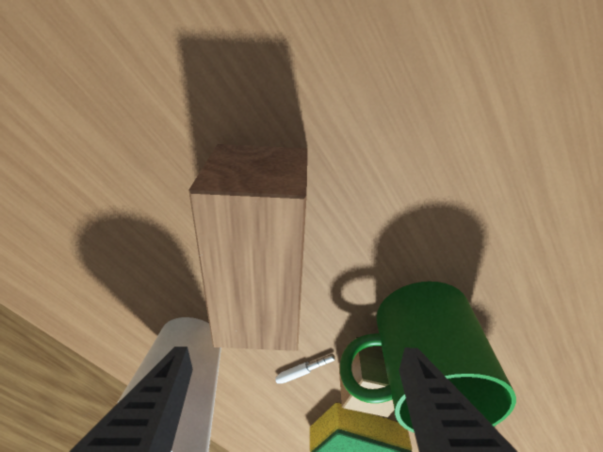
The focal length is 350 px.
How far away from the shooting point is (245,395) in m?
0.388

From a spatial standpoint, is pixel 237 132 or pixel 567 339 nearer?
pixel 237 132

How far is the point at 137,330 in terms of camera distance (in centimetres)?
33.1

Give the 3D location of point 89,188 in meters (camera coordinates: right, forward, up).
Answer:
(-0.150, 0.248, 0.026)

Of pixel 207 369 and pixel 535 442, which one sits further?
pixel 535 442

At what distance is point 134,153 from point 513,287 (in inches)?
12.19

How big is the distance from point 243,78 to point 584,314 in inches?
13.44

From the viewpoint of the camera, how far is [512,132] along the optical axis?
21.9 cm

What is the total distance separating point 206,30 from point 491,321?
1.044ft

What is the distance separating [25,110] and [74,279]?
14.2 centimetres

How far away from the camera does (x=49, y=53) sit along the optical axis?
0.200 meters

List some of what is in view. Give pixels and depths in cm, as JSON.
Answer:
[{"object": "cup", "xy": [200, 383], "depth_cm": 27.3}, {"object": "block", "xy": [252, 243], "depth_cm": 18.9}, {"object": "mug", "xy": [443, 341], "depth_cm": 24.0}, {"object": "sponge", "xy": [357, 432], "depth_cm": 37.2}, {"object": "plug", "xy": [302, 369], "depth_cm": 34.5}]

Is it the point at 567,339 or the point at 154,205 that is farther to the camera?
the point at 567,339

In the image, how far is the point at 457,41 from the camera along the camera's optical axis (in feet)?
0.631

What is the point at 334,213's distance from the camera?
0.836 ft

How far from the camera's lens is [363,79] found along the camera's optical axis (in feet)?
0.670

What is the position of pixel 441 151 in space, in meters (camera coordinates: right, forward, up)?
(0.091, 0.227, 0.049)

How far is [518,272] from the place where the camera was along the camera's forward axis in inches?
11.09
